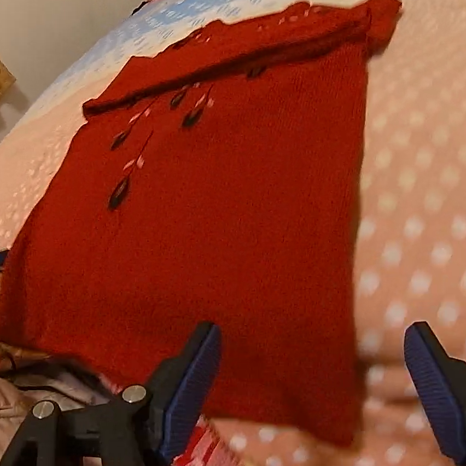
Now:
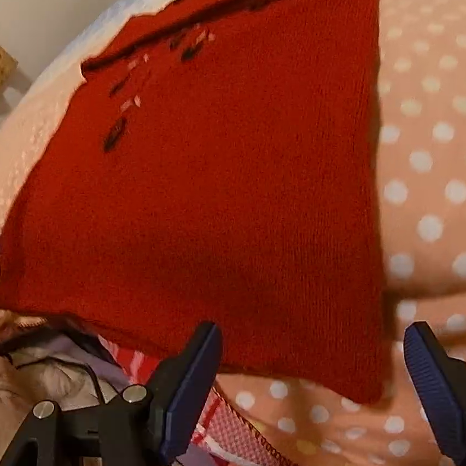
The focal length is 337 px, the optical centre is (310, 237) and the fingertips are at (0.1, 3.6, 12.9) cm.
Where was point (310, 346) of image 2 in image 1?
[293, 401]
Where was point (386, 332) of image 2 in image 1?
[358, 393]
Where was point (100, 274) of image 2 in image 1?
[102, 324]
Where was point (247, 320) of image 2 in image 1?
[240, 377]
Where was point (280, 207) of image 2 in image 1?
[268, 290]
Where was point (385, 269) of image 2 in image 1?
[357, 345]
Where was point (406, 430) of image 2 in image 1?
out of view
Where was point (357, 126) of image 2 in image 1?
[339, 223]
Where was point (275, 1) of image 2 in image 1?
[271, 68]
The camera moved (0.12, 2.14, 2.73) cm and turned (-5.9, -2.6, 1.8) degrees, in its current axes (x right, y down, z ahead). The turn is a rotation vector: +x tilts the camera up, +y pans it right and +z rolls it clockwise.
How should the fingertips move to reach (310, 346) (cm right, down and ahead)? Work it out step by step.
Same point in image 1: (293, 401)
Lens distortion: too large to triangulate
Estimated depth ≈ 13.5 cm
Right of the camera = (x − centre x) × depth / focal length = (310 − 310) × 13.5 / 337 = 0.0 cm
Down from the camera = (y − centre y) × depth / focal length = (346 − 237) × 13.5 / 337 = 4.4 cm
Offset = (right, down, depth) − fingertips = (0.0, 4.4, 13.5) − (0.1, 3.6, 12.9) = (-0.1, 0.8, 0.6) cm
Would the fingertips close on that exact spot? maybe
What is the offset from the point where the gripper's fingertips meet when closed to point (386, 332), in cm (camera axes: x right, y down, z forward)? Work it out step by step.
Same point in image 1: (358, 393)
Lens distortion: too large to triangulate
Estimated depth ≈ 13.4 cm
Right of the camera ≈ 3.2 cm
Down from the camera ≈ 3.9 cm
Offset = (right, down, depth) − fingertips = (3.2, 3.9, 13.4) − (0.1, 3.6, 12.9) = (3.1, 0.3, 0.5) cm
Would the fingertips close on that exact spot? maybe
